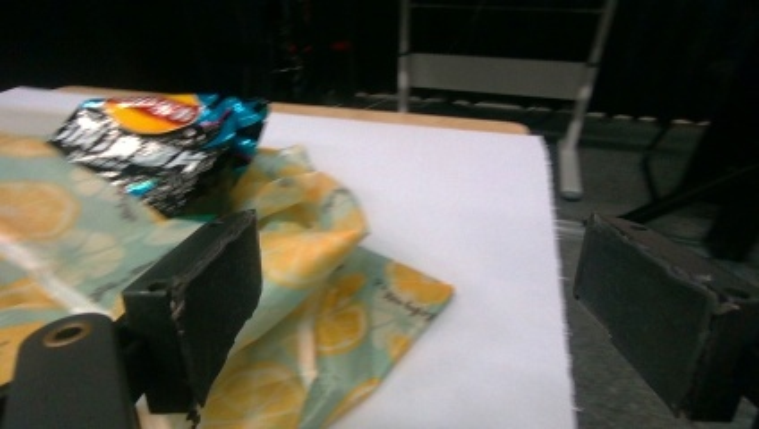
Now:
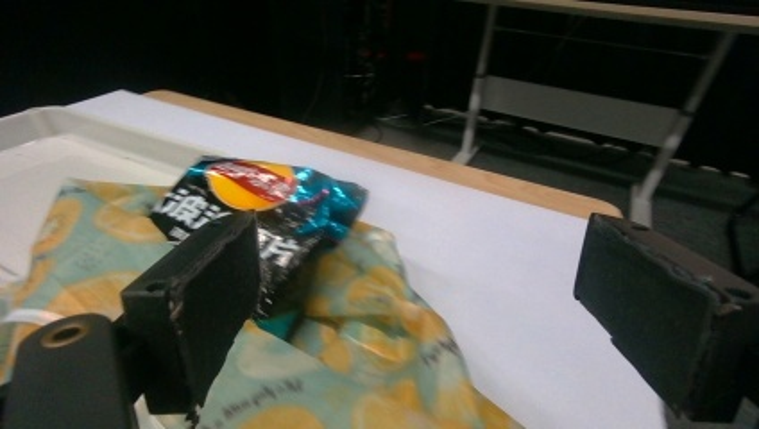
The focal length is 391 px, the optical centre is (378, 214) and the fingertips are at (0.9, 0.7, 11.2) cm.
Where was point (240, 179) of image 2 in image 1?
[139, 108]
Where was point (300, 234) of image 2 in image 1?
[207, 147]
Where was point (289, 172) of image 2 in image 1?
[191, 99]
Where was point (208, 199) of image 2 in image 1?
[107, 126]
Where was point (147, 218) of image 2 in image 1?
[40, 144]
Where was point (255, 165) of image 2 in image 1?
[154, 96]
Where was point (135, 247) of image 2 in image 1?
[24, 160]
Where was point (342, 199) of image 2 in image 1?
[247, 113]
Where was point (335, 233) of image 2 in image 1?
[244, 146]
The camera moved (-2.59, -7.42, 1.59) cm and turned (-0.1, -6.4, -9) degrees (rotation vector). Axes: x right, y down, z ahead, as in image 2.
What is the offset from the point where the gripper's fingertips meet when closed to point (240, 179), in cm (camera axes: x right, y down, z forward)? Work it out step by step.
In image 1: (139, 108)
Lens distortion: small
Corrected for the turn = (139, 108) rotated by (0.1, 6.4, 9) degrees = (213, 82)
Parallax in y = 82 − 179 = -97 px
Pixels from centre = 82 − 214 = -132 px
Depth = (focal length × move down − pixels from centre × move ahead) ÷ parallax = (391 × (-7.42) − (-132) × 1.59) ÷ (-97) = (-2901.22 − (-209.88)) ÷ (-97) = -2691.34 ÷ (-97) = 27.7 cm
Right of the camera = (x − centre x) × depth ÷ focal length = (240 − 378) × 27.7 ÷ 391 = -9.8 cm
Down from the camera = (y − centre y) × depth ÷ focal length = (179 − 214) × 27.7 ÷ 391 = -2.5 cm
From the fingertips = (right, down, depth) − fingertips = (-9.8, -2.5, 27.7) − (0.9, 0.7, 11.2) = (-10.7, -3.2, 16.5) cm
Between the fingers? no
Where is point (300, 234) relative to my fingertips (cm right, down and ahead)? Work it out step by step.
In image 1: (207, 147)
Lens distortion: small
Corrected for the turn = (207, 147) rotated by (0.1, 6.4, 9) degrees = (269, 127)
Parallax in y = 127 − 234 = -107 px
Pixels from centre = 127 − 214 = -87 px
Depth = (focal length × move down − pixels from centre × move ahead) ÷ parallax = (391 × (-7.42) − (-87) × 1.59) ÷ (-107) = (-2901.22 − (-138.33)) ÷ (-107) = -2762.89 ÷ (-107) = 25.8 cm
Right of the camera = (x − centre x) × depth ÷ focal length = (300 − 378) × 25.8 ÷ 391 = -5.1 cm
Down from the camera = (y − centre y) × depth ÷ focal length = (234 − 214) × 25.8 ÷ 391 = 1.3 cm
From the fingertips = (right, down, depth) − fingertips = (-5.1, 1.3, 25.8) − (0.9, 0.7, 11.2) = (-6.0, 0.6, 14.6) cm
Between the fingers? no
